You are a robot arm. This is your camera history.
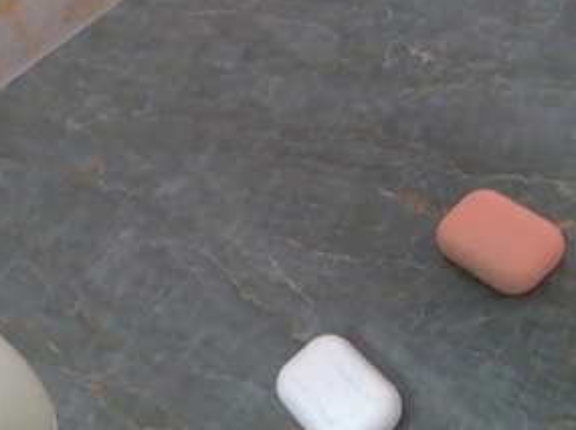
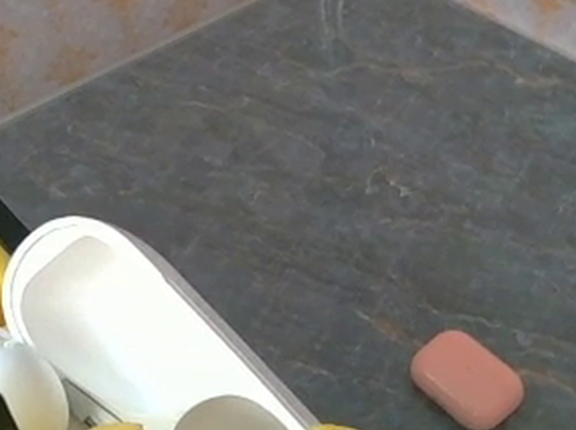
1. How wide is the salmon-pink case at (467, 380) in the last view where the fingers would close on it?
My estimate is 60 mm.
